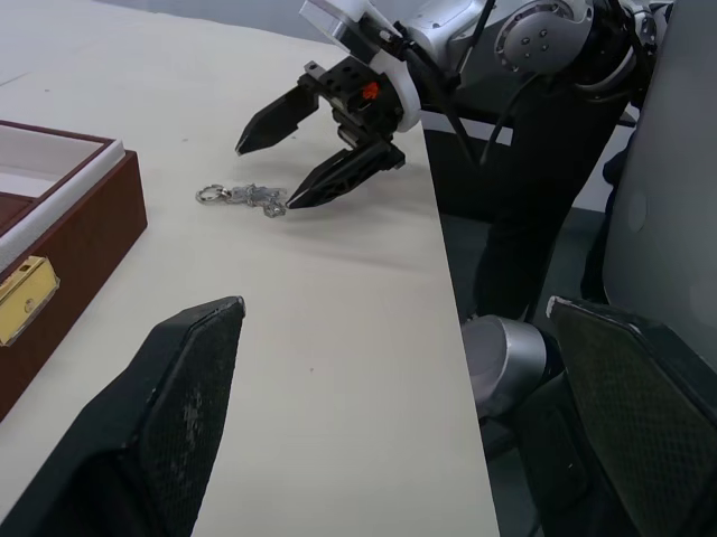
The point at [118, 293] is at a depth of 22.4cm.
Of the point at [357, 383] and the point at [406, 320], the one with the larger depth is the point at [406, 320].
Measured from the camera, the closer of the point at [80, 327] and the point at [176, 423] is the point at [176, 423].
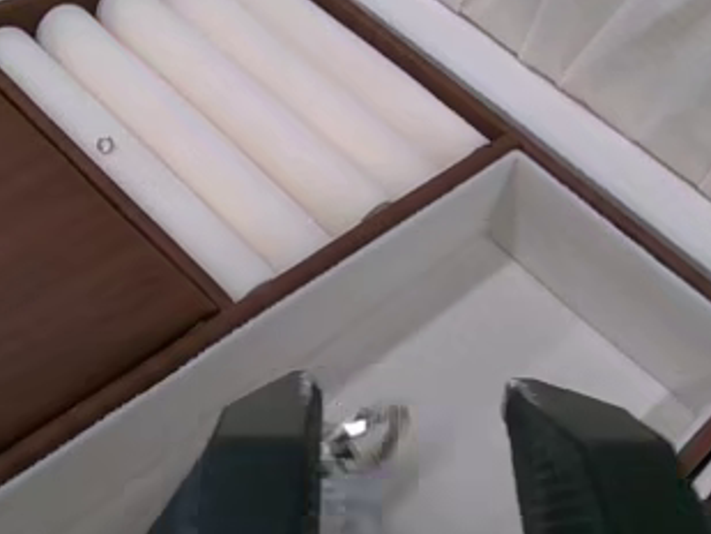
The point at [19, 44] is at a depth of 16.8cm.
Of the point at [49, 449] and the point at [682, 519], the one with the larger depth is the point at [49, 449].
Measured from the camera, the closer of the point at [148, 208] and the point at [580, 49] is the point at [148, 208].
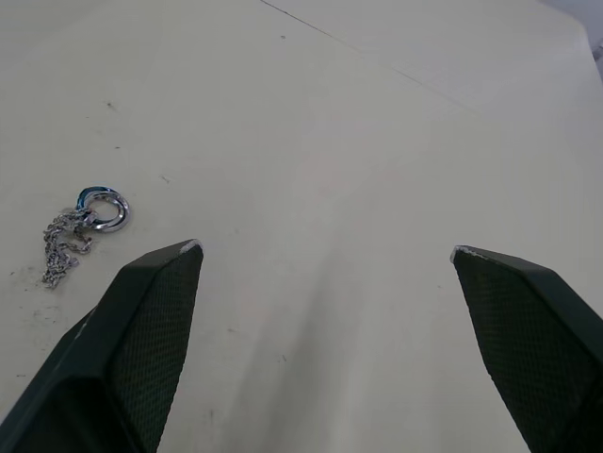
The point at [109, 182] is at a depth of 15.6cm.
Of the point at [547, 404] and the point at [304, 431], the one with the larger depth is the point at [304, 431].
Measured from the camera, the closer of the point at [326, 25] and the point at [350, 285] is the point at [350, 285].
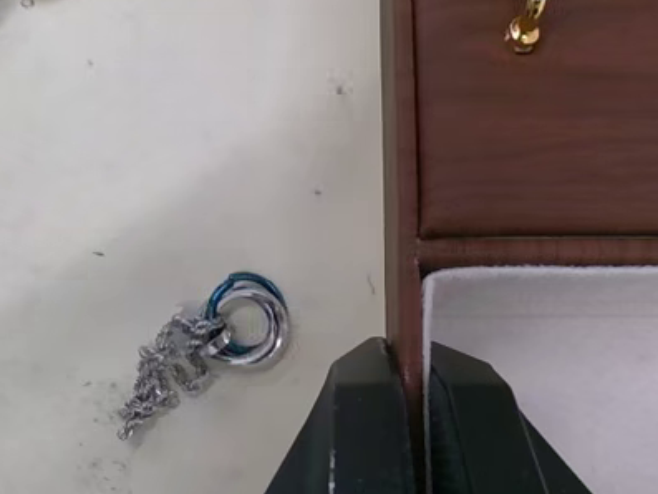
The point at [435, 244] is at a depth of 8.6cm.
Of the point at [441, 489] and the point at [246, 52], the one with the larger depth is the point at [246, 52].
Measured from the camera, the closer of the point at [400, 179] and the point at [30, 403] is the point at [400, 179].
